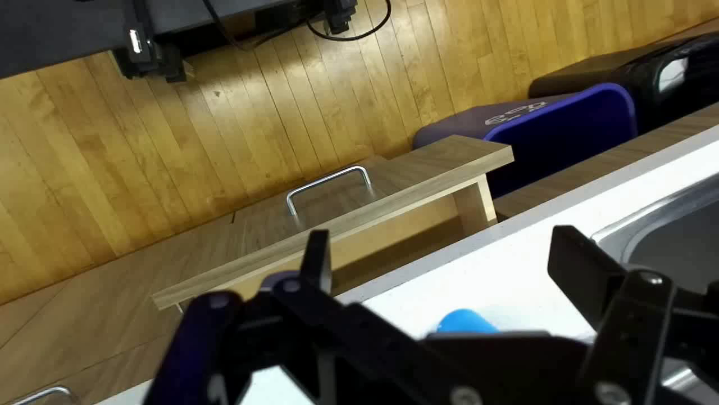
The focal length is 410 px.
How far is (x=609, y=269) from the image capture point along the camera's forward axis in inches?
4.97

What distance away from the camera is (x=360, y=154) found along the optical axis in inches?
48.96

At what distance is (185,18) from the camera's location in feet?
1.58

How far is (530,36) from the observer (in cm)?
128.9

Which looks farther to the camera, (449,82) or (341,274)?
(449,82)

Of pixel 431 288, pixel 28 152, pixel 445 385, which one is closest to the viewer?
pixel 445 385

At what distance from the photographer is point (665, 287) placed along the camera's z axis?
0.369 ft

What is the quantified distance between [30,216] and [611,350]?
4.468 ft

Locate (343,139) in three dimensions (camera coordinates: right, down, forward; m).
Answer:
(-0.056, -0.188, 1.224)

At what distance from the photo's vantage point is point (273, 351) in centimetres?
11.7

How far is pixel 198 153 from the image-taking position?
114.3 cm

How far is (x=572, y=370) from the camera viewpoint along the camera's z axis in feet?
0.28

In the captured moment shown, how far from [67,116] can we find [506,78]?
4.084 ft

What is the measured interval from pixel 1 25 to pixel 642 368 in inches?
24.09

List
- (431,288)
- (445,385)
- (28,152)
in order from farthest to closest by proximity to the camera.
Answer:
(28,152), (431,288), (445,385)

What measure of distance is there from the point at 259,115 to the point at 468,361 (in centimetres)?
114.9

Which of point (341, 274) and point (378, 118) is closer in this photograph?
point (341, 274)

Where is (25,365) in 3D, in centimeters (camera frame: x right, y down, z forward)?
(-50.7, 24.5, 62.1)

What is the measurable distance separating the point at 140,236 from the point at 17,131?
1.256 ft

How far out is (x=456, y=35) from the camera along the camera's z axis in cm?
123.6

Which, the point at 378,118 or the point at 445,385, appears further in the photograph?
the point at 378,118

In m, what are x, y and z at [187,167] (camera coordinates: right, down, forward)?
(-0.485, -0.098, 1.146)

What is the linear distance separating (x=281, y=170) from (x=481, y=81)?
67.6 centimetres
